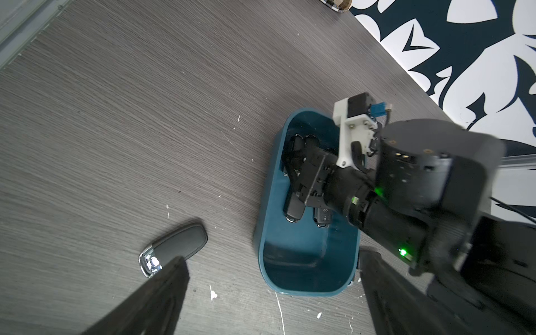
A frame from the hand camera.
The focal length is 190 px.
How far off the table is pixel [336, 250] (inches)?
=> Roughly 1.2in.
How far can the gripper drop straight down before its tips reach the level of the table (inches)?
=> Roughly 7.9in.
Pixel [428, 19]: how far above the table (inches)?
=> Roughly 3.4in.
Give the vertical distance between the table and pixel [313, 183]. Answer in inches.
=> Roughly 4.3in.
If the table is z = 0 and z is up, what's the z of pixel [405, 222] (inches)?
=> Roughly 7.4in.
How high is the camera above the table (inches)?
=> Roughly 11.6in.
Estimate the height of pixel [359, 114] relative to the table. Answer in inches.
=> Roughly 5.4in.
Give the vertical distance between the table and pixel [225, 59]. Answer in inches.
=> Roughly 0.0in.
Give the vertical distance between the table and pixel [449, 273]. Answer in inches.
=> Roughly 8.5in.
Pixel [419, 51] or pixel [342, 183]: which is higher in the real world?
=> Pixel [342, 183].
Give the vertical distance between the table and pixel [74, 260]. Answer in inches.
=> Roughly 0.0in.
